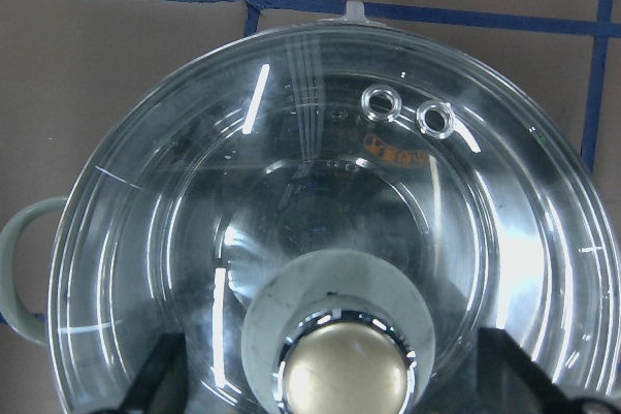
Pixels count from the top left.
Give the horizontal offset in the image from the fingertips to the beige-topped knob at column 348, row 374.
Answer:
Right by 0.4 cm.
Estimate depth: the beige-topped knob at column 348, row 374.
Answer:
Roughly 14.3 cm.
